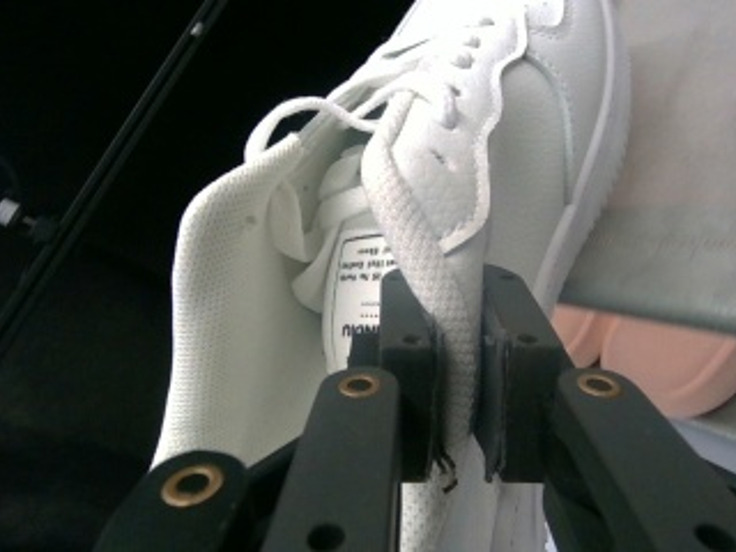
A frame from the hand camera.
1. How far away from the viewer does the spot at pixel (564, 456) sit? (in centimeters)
roughly 6.7 cm
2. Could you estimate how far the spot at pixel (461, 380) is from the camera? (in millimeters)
roughly 87 mm
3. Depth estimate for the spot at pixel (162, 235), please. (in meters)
roughly 1.152 m
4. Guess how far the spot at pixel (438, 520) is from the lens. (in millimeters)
roughly 88 mm
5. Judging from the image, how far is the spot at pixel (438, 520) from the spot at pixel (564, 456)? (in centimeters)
roughly 3.1 cm
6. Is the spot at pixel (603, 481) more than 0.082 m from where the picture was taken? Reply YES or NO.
NO
